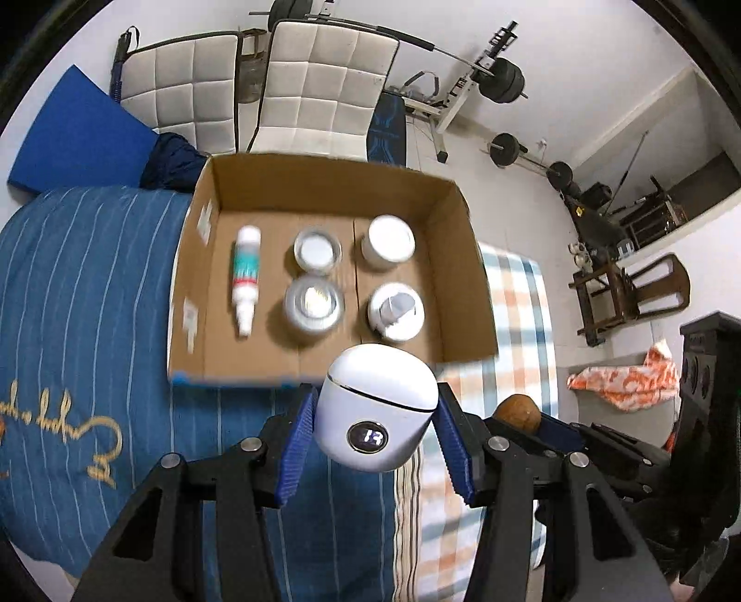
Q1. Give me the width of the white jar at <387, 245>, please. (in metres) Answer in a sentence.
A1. The true width of the white jar at <387, 245> is 0.076 m.

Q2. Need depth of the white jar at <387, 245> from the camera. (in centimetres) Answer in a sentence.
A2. Relative to the camera, the white jar at <387, 245> sits at a depth of 37.8 cm.

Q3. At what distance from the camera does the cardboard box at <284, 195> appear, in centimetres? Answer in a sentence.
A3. From where the picture was taken, the cardboard box at <284, 195> is about 38.4 cm away.

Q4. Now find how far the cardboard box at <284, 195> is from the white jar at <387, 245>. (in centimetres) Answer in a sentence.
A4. The distance of the white jar at <387, 245> from the cardboard box at <284, 195> is about 17.4 cm.

